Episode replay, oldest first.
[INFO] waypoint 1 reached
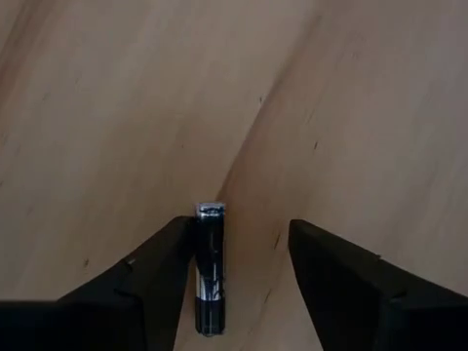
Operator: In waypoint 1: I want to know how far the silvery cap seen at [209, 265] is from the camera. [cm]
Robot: 10 centimetres
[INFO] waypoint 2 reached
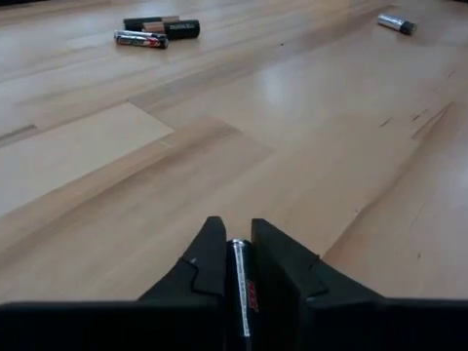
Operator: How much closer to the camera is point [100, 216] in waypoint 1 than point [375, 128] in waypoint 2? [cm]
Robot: 7 centimetres
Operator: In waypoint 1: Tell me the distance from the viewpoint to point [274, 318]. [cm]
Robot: 11 centimetres
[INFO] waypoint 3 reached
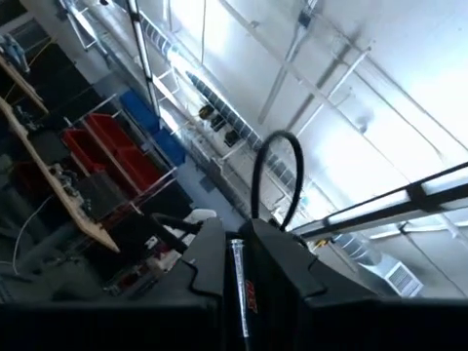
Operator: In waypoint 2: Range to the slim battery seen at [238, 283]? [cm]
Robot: 9 centimetres
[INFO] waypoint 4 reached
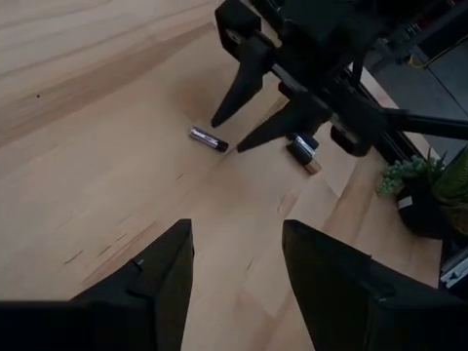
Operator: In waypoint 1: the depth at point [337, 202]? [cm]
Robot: 11 centimetres
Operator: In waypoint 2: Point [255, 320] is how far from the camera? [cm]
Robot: 8 centimetres
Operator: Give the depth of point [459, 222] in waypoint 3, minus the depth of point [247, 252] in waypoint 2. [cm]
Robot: 278 centimetres
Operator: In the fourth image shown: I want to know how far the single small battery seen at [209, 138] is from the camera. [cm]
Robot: 32 centimetres
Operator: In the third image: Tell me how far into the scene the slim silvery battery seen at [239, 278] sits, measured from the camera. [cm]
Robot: 9 centimetres
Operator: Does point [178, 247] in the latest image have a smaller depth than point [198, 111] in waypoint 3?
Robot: yes
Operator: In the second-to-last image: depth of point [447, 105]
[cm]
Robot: 219 centimetres
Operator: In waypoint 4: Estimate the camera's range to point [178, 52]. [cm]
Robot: 35 centimetres
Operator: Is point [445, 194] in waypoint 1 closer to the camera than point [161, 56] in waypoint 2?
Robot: yes
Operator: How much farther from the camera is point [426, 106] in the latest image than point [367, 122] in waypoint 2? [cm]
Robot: 312 centimetres
